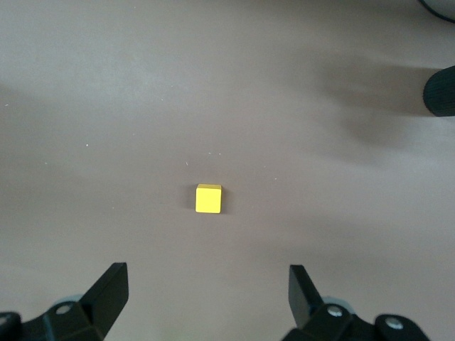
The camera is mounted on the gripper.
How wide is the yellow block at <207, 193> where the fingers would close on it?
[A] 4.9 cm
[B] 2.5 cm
A
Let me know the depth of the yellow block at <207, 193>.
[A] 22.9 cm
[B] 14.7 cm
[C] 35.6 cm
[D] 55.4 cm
D
